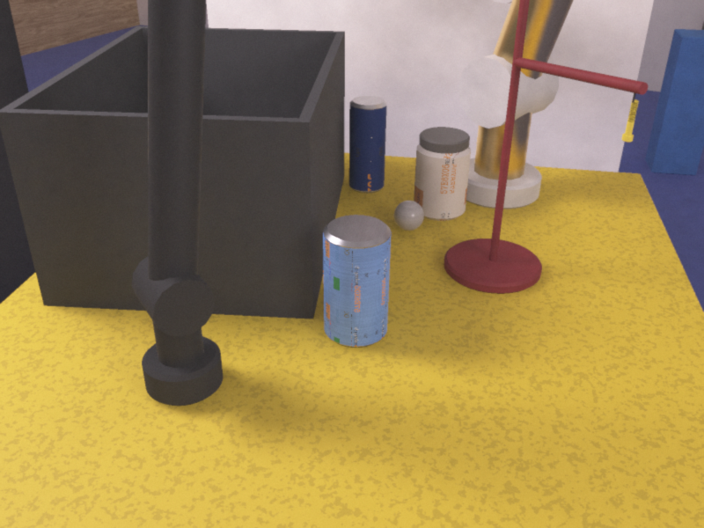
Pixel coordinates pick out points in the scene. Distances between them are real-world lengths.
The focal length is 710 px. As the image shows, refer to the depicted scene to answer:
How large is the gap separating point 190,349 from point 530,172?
0.612 m

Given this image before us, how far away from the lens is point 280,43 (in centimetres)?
101.3

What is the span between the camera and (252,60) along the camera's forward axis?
1.027m

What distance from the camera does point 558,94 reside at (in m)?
1.305

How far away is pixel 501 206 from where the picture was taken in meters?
0.820

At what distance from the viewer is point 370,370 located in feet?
2.282

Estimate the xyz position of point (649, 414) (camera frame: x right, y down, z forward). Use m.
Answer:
(0.269, 0.135, 0.644)

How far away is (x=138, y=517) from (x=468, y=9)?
3.387 feet

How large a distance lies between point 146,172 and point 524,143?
0.542 metres

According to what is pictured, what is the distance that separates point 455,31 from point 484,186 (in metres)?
0.414

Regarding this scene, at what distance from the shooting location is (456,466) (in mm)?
586

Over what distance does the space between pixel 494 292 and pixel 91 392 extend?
17.38 inches

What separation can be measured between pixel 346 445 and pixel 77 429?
23.5cm

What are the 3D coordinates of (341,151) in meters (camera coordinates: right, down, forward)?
(-0.016, -0.162, 1.032)

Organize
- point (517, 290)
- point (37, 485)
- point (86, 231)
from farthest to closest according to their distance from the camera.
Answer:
point (517, 290) → point (86, 231) → point (37, 485)

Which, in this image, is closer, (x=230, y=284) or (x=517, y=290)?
(x=230, y=284)

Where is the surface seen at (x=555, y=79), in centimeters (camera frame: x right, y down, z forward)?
(28.0, -25.3, 98.1)

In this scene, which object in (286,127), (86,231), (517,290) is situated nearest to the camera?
(286,127)

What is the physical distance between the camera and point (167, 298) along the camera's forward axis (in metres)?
0.590

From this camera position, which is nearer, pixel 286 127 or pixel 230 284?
pixel 286 127

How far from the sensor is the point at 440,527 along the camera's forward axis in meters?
0.533

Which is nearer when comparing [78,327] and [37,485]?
[37,485]

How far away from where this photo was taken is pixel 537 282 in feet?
2.743
